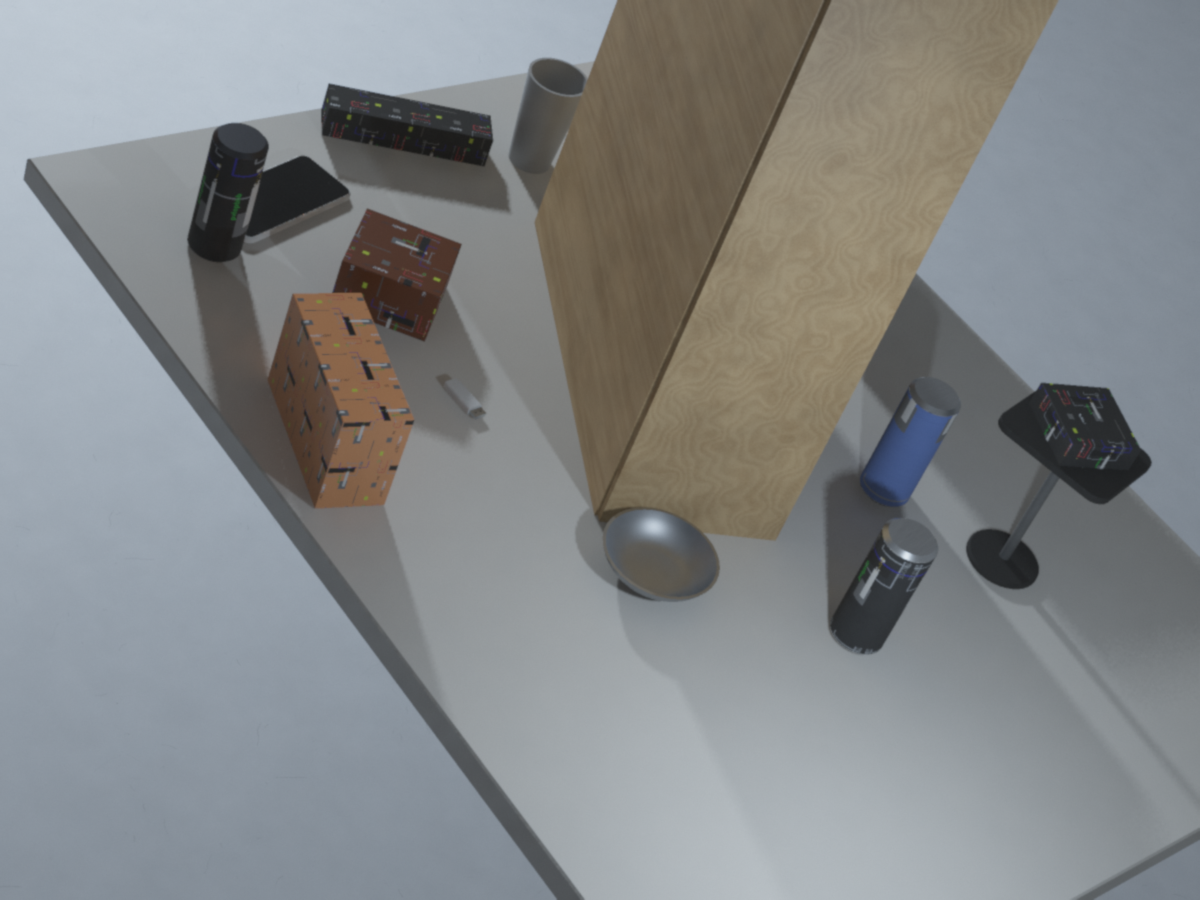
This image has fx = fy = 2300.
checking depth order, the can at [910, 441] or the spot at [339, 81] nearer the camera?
The can at [910, 441].

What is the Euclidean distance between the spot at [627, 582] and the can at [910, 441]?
0.34 meters.

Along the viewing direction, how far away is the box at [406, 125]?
2.40 meters.

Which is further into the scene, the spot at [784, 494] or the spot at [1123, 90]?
The spot at [1123, 90].

